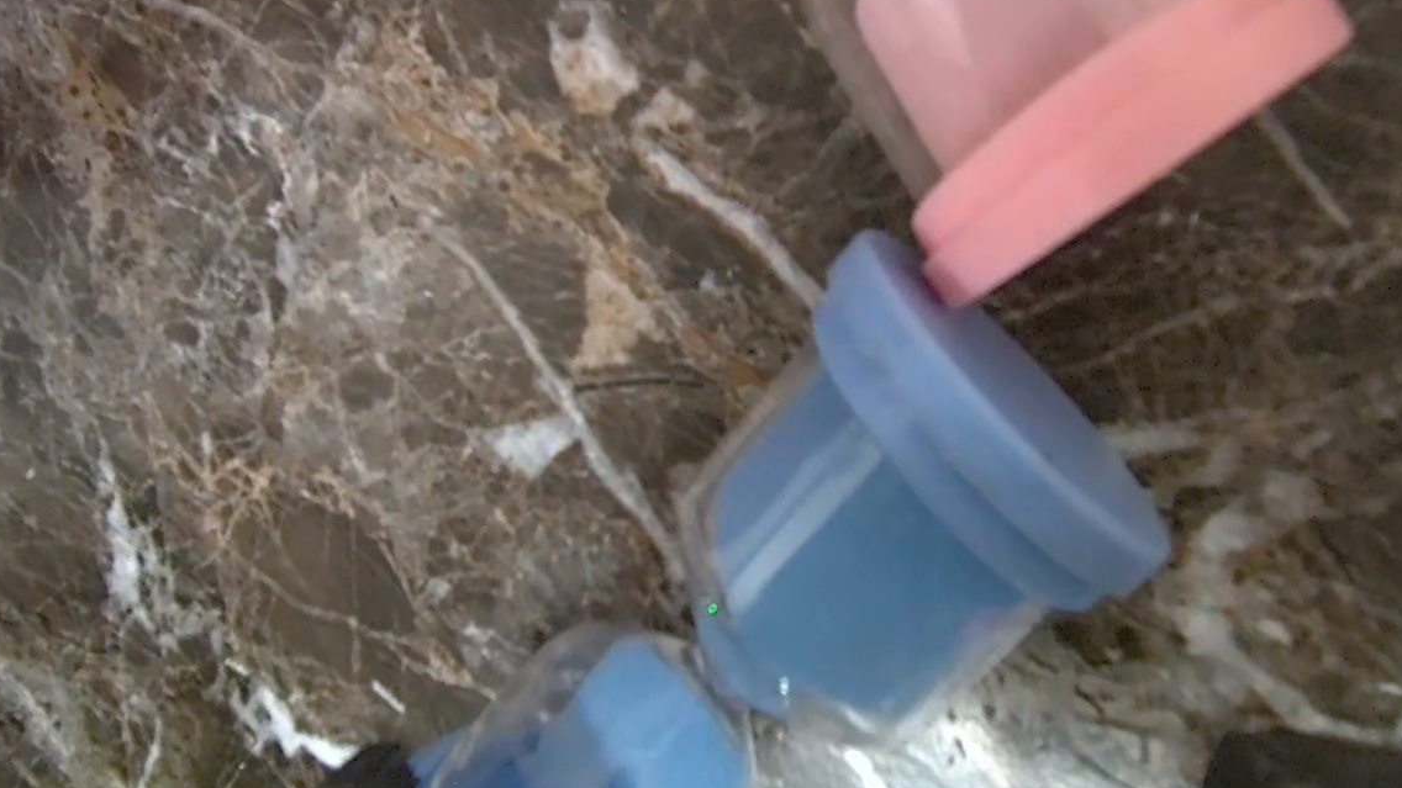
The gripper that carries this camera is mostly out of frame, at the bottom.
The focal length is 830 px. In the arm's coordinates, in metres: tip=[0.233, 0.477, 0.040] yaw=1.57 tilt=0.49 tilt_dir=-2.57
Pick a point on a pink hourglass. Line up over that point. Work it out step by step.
Pink hourglass: pixel (1050, 26)
Where the gripper would land: (865, 680)
Offset right in the picture ≈ 0.025 m
Offset up in the picture ≈ 0.077 m
Picture right, in the arm's axes = (cos(yaw), sin(yaw)) = (cos(1.57), sin(1.57)) = (0.001, 1.000)
Picture up, in the arm's axes = (-sin(yaw), cos(yaw)) = (-1.000, 0.001)
Move = offset right · picture right + offset up · picture up = 0.025 · (0.001, 1.000) + 0.077 · (-1.000, 0.001) = (-0.077, 0.025) m
New position = tip + move = (0.233, 0.477) + (-0.077, 0.025) = (0.156, 0.502) m
Distance to move = √((-0.077)² + 0.025²) = 0.081 m
Lined up to begin with (within 0.02 m)? 0.081 ≥ 0.02, so no
